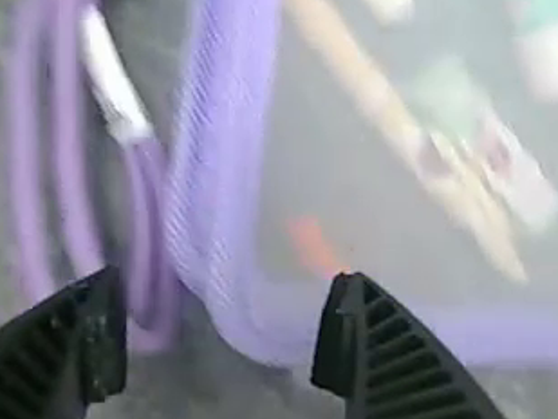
Find the distance between point (477, 204) and the camera. Measure in millimeters. Format: JSON -> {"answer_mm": 257}
Find the distance between point (237, 362) and the camera. Measure in millimeters. Format: JSON -> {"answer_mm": 216}
Find the distance between point (407, 354) and the camera. Measure in millimeters. Format: JSON -> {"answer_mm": 114}
Find the distance between point (203, 392) and the camera. Measure in millimeters. Format: JSON -> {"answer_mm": 211}
Find the distance between point (452, 93) and the camera. Measure in millimeters. Format: JSON -> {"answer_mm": 252}
Find the distance between point (132, 206) and the camera. Measure in millimeters. Format: JSON -> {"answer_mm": 202}
If you measured straight from point (237, 362) to point (452, 93) with a ruler, what would you get, in millimeters? Format: JSON -> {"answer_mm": 105}
